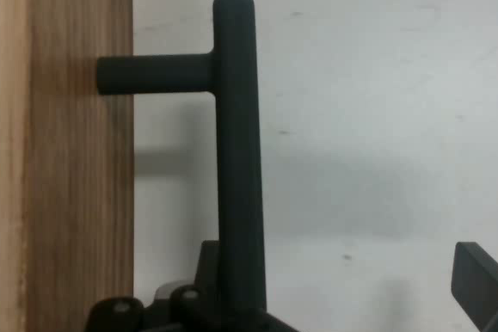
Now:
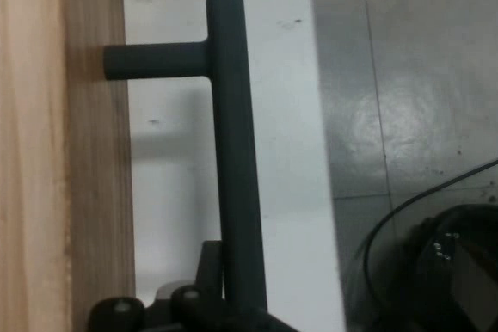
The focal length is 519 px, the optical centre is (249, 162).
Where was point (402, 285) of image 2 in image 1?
out of view
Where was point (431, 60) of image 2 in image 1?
out of view
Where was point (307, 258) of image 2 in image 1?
out of view
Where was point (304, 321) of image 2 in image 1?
out of view
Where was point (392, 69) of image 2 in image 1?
out of view
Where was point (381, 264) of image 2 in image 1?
out of view
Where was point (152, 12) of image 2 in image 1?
out of view
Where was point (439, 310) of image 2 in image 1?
out of view
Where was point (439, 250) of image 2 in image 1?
out of view
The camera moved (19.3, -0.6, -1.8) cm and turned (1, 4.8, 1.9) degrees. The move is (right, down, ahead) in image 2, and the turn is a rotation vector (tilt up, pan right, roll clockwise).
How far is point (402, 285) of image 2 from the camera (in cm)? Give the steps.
Match in image 1: out of view, so can't triangulate
Depth ≈ 81.5 cm
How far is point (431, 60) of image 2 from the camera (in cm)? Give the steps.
Match in image 1: out of view, so can't triangulate
Depth ≈ 99.7 cm
